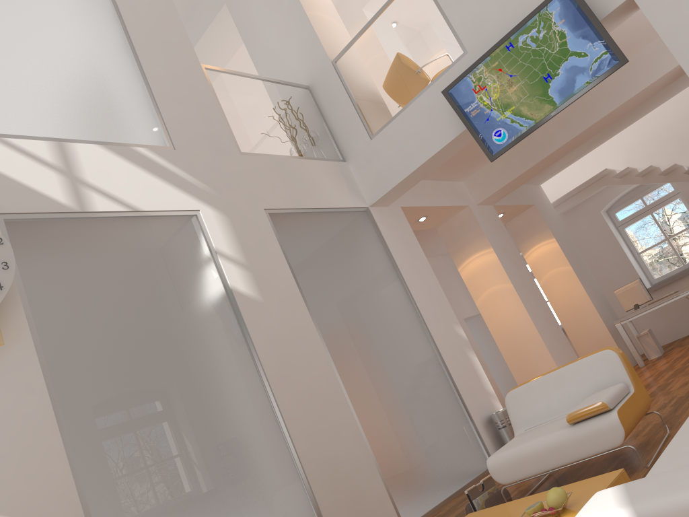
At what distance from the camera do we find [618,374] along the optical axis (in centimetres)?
393

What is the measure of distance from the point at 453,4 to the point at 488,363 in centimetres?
847

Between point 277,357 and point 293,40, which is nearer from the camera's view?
point 277,357

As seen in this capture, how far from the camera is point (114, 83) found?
16.6 feet

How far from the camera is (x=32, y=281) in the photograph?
3.74 m

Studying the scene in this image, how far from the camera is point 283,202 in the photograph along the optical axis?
18.7 ft

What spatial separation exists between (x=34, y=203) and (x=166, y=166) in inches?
46.9

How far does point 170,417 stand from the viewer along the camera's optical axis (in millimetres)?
3895

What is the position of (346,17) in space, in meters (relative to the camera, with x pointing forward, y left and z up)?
(9.51, -0.04, 3.84)

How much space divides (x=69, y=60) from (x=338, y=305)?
3058mm

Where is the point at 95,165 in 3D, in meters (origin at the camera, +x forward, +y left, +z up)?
(4.47, 1.87, 0.70)

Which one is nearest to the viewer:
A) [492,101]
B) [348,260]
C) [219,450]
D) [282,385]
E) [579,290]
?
[219,450]

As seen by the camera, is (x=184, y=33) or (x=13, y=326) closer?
(x=13, y=326)

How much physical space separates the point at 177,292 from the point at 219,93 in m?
2.40

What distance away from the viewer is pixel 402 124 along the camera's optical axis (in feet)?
20.6

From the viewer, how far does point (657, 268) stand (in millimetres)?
12538

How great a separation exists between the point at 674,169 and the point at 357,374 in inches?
287

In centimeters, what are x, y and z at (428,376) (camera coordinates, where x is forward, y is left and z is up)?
(587, -82, -116)

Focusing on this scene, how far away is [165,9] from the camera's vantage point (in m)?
5.99

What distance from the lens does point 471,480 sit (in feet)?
18.1

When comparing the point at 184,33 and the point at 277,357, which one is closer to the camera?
the point at 277,357

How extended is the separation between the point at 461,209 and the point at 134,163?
4.89 m

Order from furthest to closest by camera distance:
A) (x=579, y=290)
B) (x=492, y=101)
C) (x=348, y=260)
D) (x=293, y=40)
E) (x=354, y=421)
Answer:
(x=579, y=290) > (x=293, y=40) > (x=348, y=260) > (x=492, y=101) > (x=354, y=421)
